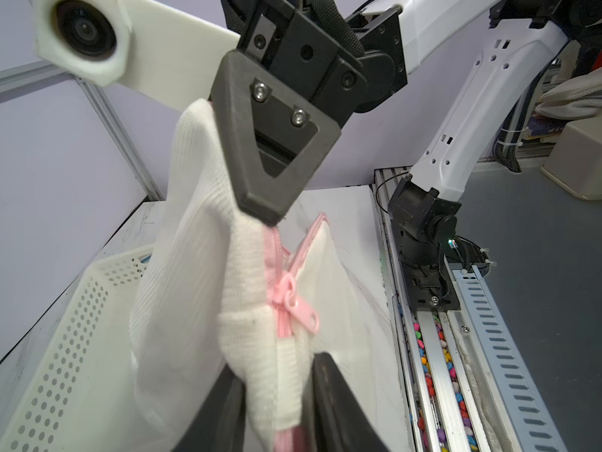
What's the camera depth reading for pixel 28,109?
497 millimeters
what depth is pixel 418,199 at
379 millimeters
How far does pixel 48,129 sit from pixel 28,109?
47 millimeters
